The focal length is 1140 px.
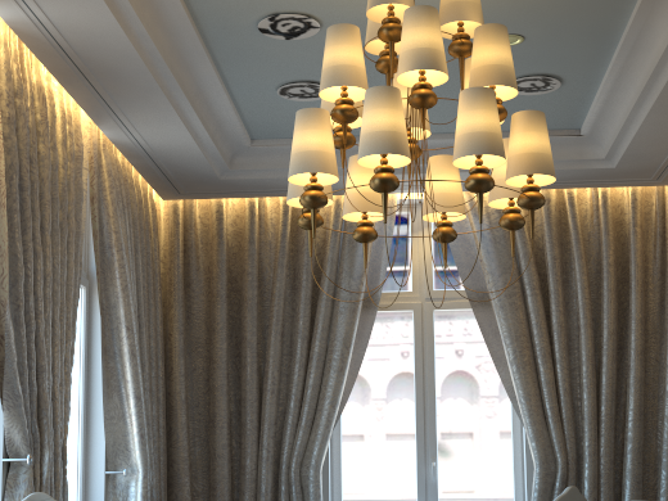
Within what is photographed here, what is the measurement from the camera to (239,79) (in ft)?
28.7

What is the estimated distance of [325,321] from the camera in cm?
1082

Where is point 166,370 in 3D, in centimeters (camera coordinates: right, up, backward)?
(-160, -115, -1086)

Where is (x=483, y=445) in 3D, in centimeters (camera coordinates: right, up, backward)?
(229, -298, -1725)

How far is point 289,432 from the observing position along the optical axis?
1061 centimetres

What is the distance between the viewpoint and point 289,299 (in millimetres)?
11090

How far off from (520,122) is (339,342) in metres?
5.18

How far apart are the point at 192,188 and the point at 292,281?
52.2 inches

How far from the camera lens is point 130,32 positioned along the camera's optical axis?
288 inches

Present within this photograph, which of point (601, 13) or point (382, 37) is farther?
point (601, 13)

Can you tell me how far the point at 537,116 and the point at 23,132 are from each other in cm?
345

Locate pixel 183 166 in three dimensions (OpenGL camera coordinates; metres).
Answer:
(-1.33, 0.73, -10.11)

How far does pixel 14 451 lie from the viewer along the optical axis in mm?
7297

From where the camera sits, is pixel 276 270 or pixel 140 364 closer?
pixel 140 364

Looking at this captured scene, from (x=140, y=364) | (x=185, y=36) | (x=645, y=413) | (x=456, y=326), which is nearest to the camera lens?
(x=185, y=36)

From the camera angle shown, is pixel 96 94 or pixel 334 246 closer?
pixel 96 94

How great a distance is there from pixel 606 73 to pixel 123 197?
4078 millimetres

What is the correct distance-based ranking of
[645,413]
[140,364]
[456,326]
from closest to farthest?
[140,364] < [645,413] < [456,326]

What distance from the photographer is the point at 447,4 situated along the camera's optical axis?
6185 millimetres

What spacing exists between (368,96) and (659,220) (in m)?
6.22

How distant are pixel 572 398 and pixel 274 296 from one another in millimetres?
2990

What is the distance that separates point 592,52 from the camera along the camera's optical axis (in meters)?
8.29

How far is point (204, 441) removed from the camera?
1093cm
